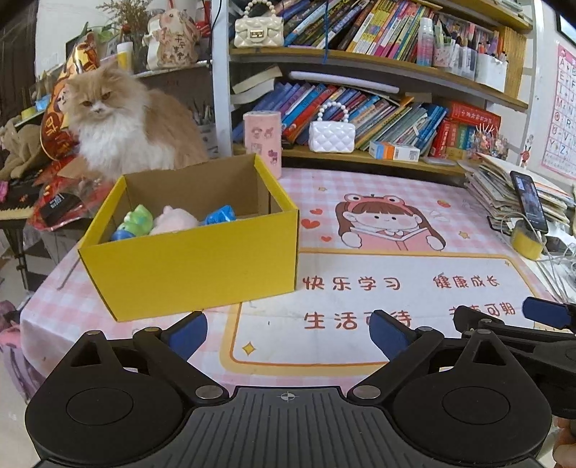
- For this photo, is the spot at pixel x=227, y=363 or the green toy at x=138, y=219 closer to the camera?
- I'd say the spot at pixel x=227, y=363.
- Need depth of the pale pink soft toy at x=174, y=221 from the camera.
- Approximately 30.8 centimetres.
- Report the depth value at the table at x=360, y=364.
- About 26.2 centimetres from the camera.
- Is it the spot at pixel x=417, y=275 or the spot at pixel x=244, y=327 that's closer to the camera?
- the spot at pixel x=244, y=327
- Work out how much farther the spot at pixel x=468, y=225 lies from the camera than the spot at pixel x=478, y=292 does.
- by 16.4 centimetres
